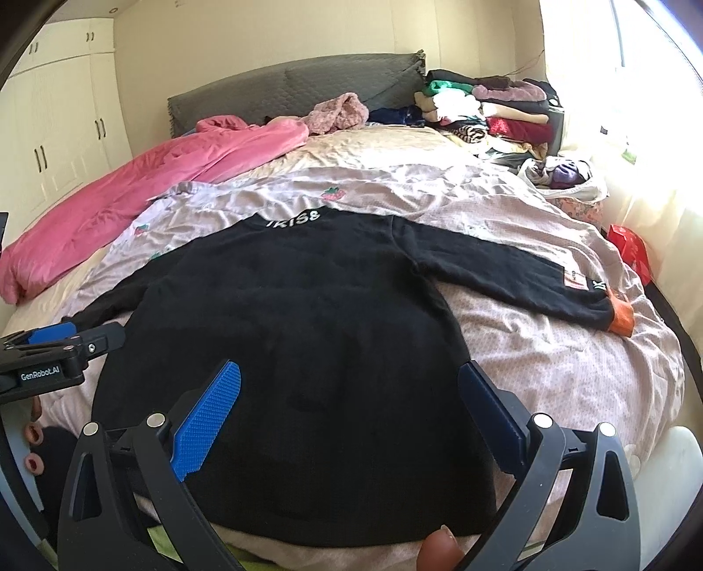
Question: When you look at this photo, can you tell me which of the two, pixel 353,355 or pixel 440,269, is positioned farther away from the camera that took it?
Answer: Looks like pixel 440,269.

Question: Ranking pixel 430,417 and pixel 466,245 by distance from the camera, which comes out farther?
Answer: Pixel 466,245 is farther.

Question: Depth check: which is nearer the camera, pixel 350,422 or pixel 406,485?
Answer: Closer: pixel 406,485

